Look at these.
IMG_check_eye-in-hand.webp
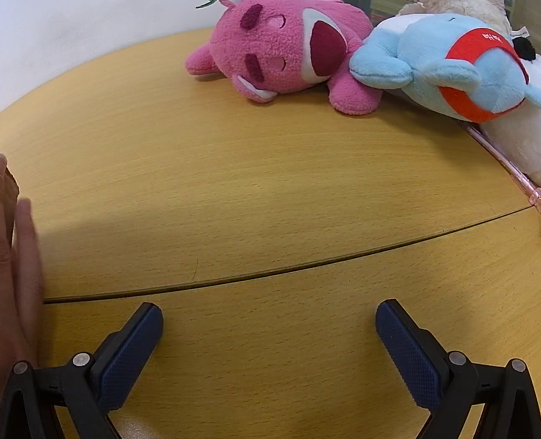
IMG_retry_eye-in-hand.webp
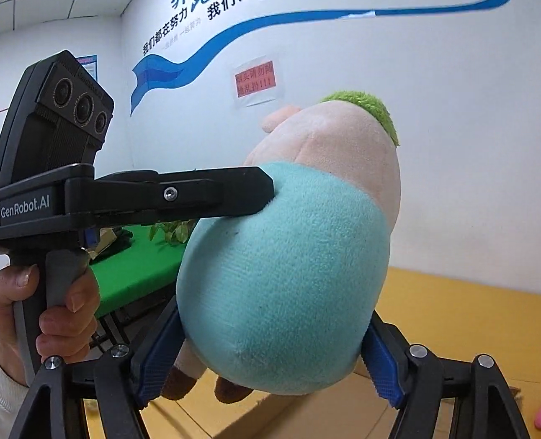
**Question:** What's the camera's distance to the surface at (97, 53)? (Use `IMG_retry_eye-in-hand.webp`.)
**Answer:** ~1507 mm

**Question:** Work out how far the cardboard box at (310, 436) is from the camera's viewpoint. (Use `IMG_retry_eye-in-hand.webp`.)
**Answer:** ~322 mm

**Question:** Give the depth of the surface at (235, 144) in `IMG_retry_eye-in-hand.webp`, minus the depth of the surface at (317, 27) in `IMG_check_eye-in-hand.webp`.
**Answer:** 994 mm

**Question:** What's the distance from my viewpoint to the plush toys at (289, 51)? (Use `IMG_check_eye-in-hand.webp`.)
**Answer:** ~177 mm

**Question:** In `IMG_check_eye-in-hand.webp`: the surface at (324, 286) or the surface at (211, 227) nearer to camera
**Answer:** the surface at (324, 286)

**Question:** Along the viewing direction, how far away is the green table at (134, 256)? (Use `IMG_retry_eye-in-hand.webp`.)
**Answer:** ~1286 mm

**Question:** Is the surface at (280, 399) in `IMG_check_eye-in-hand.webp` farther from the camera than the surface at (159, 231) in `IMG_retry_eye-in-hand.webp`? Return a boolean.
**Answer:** false

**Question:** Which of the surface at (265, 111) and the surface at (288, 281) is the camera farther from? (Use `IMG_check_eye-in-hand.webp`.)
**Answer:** the surface at (265, 111)

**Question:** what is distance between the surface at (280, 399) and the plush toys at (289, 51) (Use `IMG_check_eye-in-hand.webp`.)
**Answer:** ~229 mm

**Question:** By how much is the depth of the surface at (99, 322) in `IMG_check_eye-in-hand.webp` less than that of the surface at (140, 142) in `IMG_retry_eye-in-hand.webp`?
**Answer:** 1738 mm

